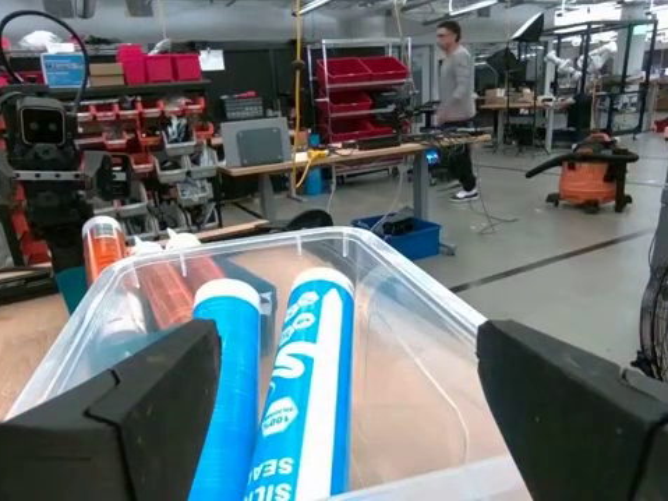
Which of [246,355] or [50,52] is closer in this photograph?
[246,355]

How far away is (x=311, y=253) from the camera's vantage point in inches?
13.47

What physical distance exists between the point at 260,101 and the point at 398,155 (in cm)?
210.4

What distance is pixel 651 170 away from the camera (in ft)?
13.472

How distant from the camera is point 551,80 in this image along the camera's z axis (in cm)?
491.9

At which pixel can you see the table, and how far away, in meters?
[509, 101], 4.870 meters

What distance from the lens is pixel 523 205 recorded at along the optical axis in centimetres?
369.0

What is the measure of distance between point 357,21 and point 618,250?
145.14 inches

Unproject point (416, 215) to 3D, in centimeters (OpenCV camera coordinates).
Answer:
(55.7, -23.8, 315.0)

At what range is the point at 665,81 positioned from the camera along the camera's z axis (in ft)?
15.481

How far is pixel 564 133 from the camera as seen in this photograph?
509.6 cm

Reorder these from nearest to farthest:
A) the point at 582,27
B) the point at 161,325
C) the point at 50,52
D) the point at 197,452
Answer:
the point at 197,452
the point at 161,325
the point at 50,52
the point at 582,27

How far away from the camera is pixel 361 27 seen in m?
5.031

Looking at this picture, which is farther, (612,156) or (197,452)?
(612,156)

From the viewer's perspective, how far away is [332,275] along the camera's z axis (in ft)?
1.063

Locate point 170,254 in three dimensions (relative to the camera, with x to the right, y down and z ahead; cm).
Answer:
(-11.8, 0.3, 31.9)

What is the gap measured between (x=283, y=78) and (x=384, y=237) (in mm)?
2486

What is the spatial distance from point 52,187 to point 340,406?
0.443 m
